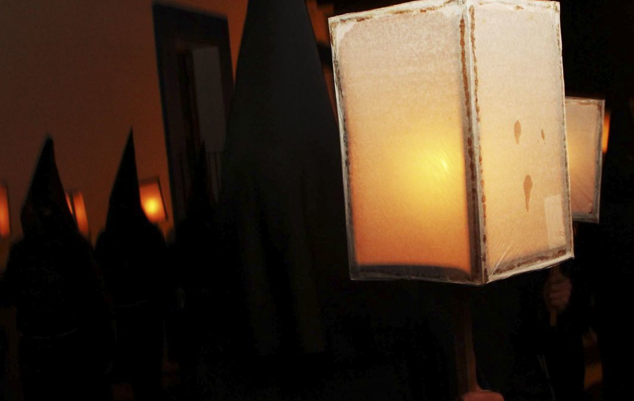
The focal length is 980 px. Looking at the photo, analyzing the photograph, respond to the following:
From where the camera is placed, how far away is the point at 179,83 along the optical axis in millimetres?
11814

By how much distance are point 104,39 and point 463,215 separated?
28.5 ft

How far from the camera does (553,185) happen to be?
6.27 ft

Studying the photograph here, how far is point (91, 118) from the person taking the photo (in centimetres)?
964

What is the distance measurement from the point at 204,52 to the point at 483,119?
419 inches

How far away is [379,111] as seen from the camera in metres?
1.87

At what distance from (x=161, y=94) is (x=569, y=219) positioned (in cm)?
926

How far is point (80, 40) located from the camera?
9.57 metres

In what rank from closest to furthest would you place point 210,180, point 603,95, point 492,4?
point 492,4, point 603,95, point 210,180

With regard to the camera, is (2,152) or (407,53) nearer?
(407,53)

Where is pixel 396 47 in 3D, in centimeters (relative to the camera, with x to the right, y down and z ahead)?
(15, -29, 183)

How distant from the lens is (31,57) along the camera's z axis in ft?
29.2

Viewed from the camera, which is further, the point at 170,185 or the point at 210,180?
the point at 170,185

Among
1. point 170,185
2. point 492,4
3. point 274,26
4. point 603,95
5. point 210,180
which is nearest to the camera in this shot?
point 492,4

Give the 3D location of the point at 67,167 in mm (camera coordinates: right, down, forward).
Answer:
(-2315, -304, 9246)

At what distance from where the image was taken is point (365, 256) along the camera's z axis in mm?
1902

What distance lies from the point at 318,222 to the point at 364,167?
37 cm

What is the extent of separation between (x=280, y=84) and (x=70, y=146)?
291 inches

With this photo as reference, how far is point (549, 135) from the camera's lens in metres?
1.90

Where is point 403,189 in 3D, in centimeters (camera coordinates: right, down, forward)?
(16, -2, 184)

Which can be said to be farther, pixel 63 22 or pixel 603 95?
pixel 63 22

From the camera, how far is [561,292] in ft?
13.0

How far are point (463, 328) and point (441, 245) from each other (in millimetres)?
217
